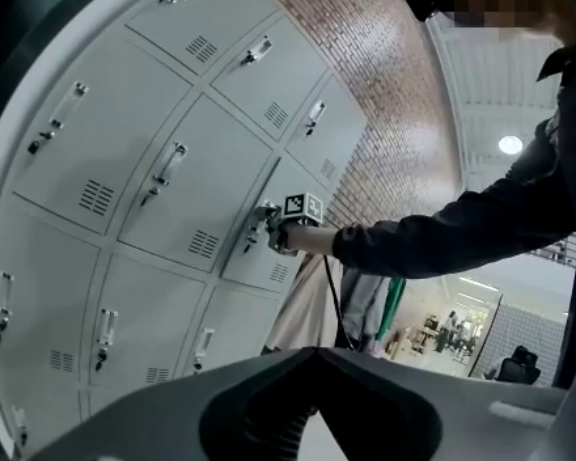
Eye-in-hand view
### Can you see whether the surface at (203,244) or the surface at (494,321) is farther from the camera?
the surface at (494,321)

### Can you see whether the surface at (372,93) or the surface at (282,280) is farther from the camera?
the surface at (372,93)

### Can you see whether the surface at (261,180) or the surface at (310,160) is farther from the camera?
the surface at (310,160)

### From where this photo was taken, how far away is the surface at (208,83)? Round it. Say it as you would aloud.
forty-five centimetres

### How far off is the surface at (203,244) from the surface at (261,180)? Round it. Say it as you would aloud.
twenty-five centimetres

